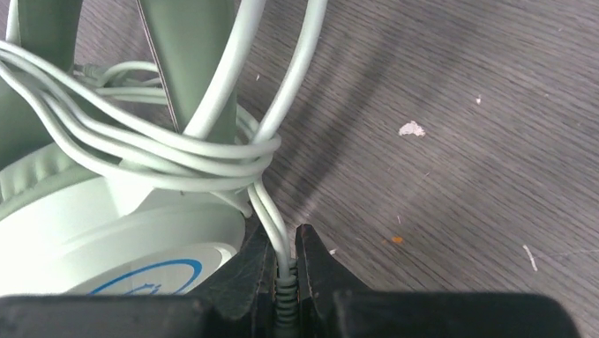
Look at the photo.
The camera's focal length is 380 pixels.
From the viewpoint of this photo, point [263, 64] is 19.7 centimeters away.
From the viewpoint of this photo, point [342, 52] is 17.8 centimeters away.
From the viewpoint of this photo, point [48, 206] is 10.8 centimeters away.
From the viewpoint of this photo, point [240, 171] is 11.8 centimeters away.
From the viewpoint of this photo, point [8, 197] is 11.3 centimeters away.
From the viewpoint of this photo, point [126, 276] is 11.8 centimeters away.
